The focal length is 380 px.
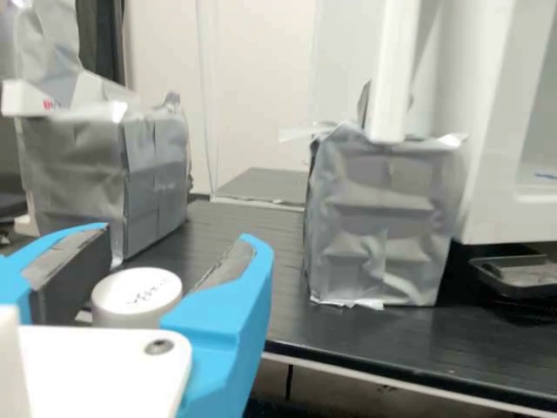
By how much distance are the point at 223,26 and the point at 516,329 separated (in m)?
1.050

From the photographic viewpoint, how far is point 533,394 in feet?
0.619

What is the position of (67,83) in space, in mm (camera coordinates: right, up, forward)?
(-172, 101, 308)

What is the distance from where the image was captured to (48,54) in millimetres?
287

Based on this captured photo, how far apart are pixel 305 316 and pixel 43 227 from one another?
0.759ft

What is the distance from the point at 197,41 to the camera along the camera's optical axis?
3.573 feet

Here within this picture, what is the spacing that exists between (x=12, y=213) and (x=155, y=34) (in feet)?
3.023

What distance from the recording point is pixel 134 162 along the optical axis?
0.299m

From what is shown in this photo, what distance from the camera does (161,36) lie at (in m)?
1.112

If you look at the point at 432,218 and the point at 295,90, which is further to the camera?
the point at 295,90

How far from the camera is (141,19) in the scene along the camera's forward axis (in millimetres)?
1116

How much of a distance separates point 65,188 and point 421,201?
26.8 centimetres

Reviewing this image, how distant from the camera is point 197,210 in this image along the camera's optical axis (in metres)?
0.451

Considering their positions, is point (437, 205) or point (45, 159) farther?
point (45, 159)

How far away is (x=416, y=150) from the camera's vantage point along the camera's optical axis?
237mm

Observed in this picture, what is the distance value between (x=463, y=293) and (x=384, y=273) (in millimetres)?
73

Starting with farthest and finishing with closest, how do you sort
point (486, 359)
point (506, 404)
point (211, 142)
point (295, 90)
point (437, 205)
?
point (211, 142), point (295, 90), point (437, 205), point (486, 359), point (506, 404)

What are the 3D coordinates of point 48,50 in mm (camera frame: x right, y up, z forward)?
(-175, 118, 287)

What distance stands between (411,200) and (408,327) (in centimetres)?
8.1

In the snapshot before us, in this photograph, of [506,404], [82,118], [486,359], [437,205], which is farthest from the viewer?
[82,118]

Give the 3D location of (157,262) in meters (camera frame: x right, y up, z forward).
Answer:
(-0.102, -0.044, 0.313)

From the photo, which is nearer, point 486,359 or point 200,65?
point 486,359

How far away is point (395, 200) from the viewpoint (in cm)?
24.6
